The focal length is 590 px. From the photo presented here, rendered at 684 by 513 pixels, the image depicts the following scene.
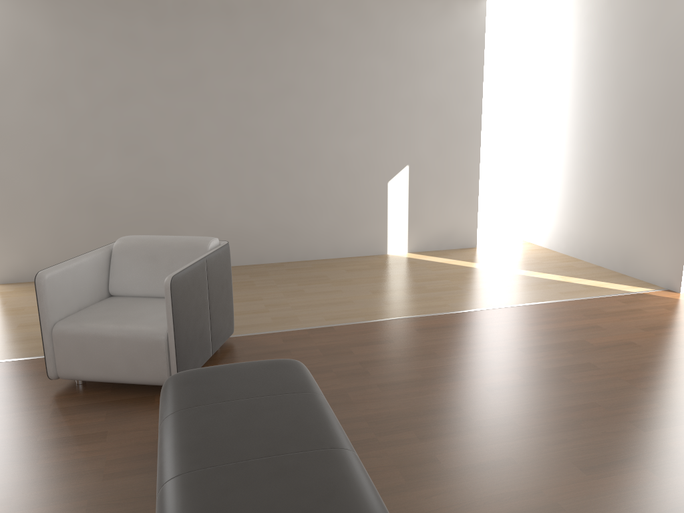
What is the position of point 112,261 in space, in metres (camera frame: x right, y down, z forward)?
(-1.42, 0.03, 3.66)

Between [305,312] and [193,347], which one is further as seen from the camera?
[305,312]

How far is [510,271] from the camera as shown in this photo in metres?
5.55

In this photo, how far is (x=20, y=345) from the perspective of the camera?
12.7ft

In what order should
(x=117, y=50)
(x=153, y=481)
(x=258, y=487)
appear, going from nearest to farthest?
(x=258, y=487) < (x=153, y=481) < (x=117, y=50)

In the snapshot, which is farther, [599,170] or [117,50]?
[599,170]

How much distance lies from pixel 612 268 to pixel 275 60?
372 centimetres

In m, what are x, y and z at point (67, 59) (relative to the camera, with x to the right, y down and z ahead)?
(-2.36, -1.69, 5.10)

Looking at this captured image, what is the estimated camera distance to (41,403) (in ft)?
10.1

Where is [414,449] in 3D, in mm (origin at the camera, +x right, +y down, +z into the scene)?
(318, 848, 2599)

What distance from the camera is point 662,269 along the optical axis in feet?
16.3

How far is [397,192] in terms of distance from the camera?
6.19 metres

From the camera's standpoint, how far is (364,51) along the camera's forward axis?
578cm

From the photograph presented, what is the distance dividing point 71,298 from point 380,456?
6.35 ft

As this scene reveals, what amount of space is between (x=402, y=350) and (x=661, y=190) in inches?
111

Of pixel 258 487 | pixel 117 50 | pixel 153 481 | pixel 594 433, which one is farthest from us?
pixel 117 50

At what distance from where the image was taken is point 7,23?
4.92m

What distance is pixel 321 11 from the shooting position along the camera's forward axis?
18.3 feet

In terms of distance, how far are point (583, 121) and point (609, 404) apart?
3624mm

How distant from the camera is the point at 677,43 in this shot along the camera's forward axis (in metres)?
4.66

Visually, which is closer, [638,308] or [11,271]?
[638,308]

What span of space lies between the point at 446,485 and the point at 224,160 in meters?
4.07

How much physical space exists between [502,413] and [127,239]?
7.99 feet
